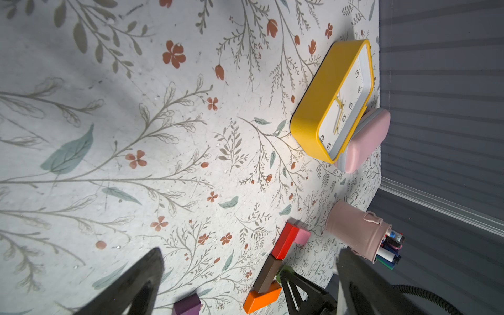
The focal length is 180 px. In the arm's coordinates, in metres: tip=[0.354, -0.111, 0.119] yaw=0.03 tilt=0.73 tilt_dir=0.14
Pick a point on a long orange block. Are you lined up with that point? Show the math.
Long orange block: pixel (258, 300)
Going straight down, the gripper lands at: (180, 183)
Gap right in the picture ≈ 0.089 m
Gap up in the picture ≈ -0.245 m
Picture right, in the arm's axes = (cos(yaw), sin(yaw)) = (cos(0.03), sin(0.03)) = (1.000, 0.030)
Picture up, in the arm's axes = (-sin(yaw), cos(yaw)) = (-0.030, 1.000)
Move = gap right × picture right + gap up × picture up = 0.089 × (1.000, 0.030) + (-0.245) × (-0.030, 1.000) = (0.096, -0.242) m
New position = tip + move = (0.354, -0.111) + (0.096, -0.242) = (0.450, -0.353) m
Length of the move = √(0.096² + (-0.242)²) = 0.260 m
Lined up (within 0.02 m)? 0.260 ≥ 0.02, so no
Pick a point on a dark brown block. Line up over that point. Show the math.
Dark brown block: pixel (264, 279)
Going straight down, the gripper lands at: (180, 183)
Gap right in the picture ≈ 0.105 m
Gap up in the picture ≈ -0.211 m
Picture right, in the arm's axes = (cos(yaw), sin(yaw)) = (cos(0.03), sin(0.03)) = (1.000, 0.030)
Picture up, in the arm's axes = (-sin(yaw), cos(yaw)) = (-0.030, 1.000)
Move = gap right × picture right + gap up × picture up = 0.105 × (1.000, 0.030) + (-0.211) × (-0.030, 1.000) = (0.111, -0.208) m
New position = tip + move = (0.354, -0.111) + (0.111, -0.208) = (0.465, -0.319) m
Length of the move = √(0.111² + (-0.208)²) = 0.236 m
Already lined up (within 0.02 m)? 0.236 ≥ 0.02, so no
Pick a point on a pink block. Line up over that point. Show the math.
Pink block: pixel (303, 235)
Going straight down, the gripper lands at: (180, 183)
Gap right in the picture ≈ 0.204 m
Gap up in the picture ≈ -0.181 m
Picture right, in the arm's axes = (cos(yaw), sin(yaw)) = (cos(0.03), sin(0.03)) = (1.000, 0.030)
Picture up, in the arm's axes = (-sin(yaw), cos(yaw)) = (-0.030, 1.000)
Move = gap right × picture right + gap up × picture up = 0.204 × (1.000, 0.030) + (-0.181) × (-0.030, 1.000) = (0.209, -0.175) m
New position = tip + move = (0.354, -0.111) + (0.209, -0.175) = (0.563, -0.286) m
Length of the move = √(0.209² + (-0.175)²) = 0.273 m
Already lined up (within 0.02 m)? 0.273 ≥ 0.02, so no
